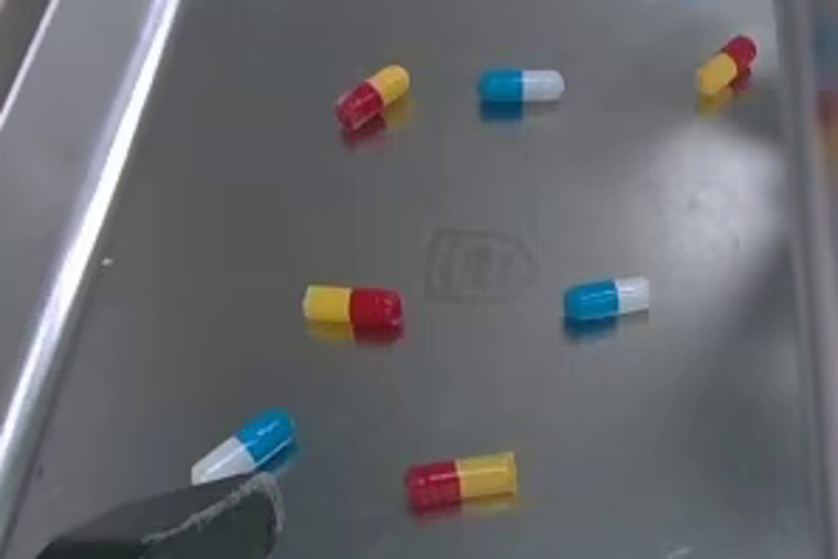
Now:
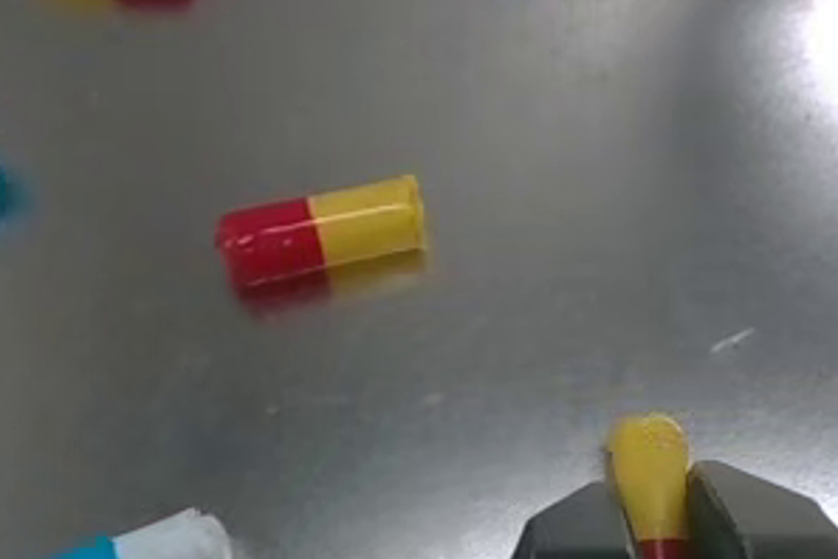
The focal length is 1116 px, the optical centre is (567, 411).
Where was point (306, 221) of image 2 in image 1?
[453, 473]
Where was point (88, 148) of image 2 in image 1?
[340, 424]
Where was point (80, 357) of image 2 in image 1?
[330, 537]
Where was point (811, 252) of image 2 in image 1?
[726, 508]
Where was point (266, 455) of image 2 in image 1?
out of view
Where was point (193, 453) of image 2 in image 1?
out of view
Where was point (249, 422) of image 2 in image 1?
out of view
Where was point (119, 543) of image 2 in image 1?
out of view
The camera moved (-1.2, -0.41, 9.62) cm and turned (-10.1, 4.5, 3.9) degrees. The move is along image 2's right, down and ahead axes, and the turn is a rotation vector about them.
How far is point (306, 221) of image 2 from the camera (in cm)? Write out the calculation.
In image 1: (453, 473)
Lens distortion: small
With the camera's turn undone = (453, 473) rotated by (10.1, -4.5, -3.9) degrees = (360, 286)
Disparity in y = 286 − 221 = 65 px
Pixels from centre = 286 − 411 = -125 px
Depth = (focal length × move down − pixels from centre × move ahead) / disparity = (1116 × (-0.41) − (-125) × 9.62) / 65 = (-457.56 − (-1202.5)) / 65 = 744.94 / 65 = 11.5 cm
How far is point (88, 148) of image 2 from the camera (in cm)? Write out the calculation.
In image 1: (340, 424)
Lens distortion: small
With the camera's turn undone = (340, 424) rotated by (10.1, -4.5, -3.9) degrees = (238, 243)
Disparity in x = 238 − 88 = 150 px
Pixels from centre = 238 − 567 = -329 px
Depth = (focal length × move right − pixels from centre × move ahead) / disparity = (1116 × (-1.2) − (-329) × 9.62) / 150 = (-1339.2 − (-3164.98)) / 150 = 1825.78 / 150 = 12.2 cm
